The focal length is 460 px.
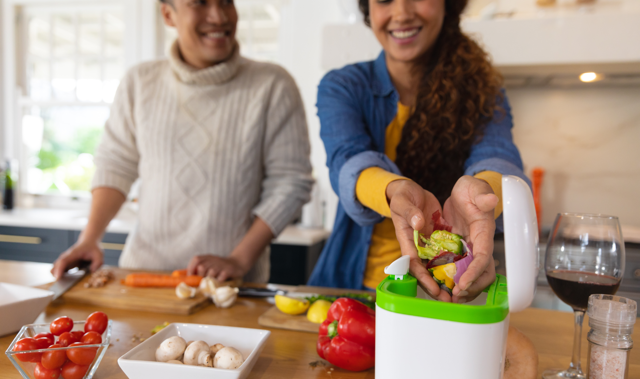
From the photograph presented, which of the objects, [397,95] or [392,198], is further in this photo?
[397,95]

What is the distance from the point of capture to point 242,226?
1.50 m

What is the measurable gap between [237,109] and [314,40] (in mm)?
1640

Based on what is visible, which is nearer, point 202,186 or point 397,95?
point 397,95

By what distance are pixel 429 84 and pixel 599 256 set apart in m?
0.57

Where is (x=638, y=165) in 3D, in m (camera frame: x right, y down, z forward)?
(1.74, -0.13, 2.48)

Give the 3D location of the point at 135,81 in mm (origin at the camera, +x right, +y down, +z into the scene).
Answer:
(-632, -371, 1562)

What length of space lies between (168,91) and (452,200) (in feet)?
3.87

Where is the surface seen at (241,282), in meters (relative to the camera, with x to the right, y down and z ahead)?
(-0.22, 0.26, 1.26)

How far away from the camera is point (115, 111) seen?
1.56m

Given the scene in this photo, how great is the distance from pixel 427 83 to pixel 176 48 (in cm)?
87

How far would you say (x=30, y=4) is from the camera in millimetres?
3410

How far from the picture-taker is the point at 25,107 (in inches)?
137

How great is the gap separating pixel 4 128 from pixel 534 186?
3771 mm

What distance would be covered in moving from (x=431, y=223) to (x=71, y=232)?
2565 millimetres

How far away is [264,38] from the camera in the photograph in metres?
3.20

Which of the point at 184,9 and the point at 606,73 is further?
the point at 606,73

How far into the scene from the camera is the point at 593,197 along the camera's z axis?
2553 millimetres

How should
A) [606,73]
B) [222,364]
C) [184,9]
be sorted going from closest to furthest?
[222,364] → [184,9] → [606,73]

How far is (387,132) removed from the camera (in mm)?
1192

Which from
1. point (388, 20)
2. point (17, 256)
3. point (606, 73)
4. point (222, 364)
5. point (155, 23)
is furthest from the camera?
point (155, 23)

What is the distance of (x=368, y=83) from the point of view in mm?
1189

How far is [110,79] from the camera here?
11.0 ft
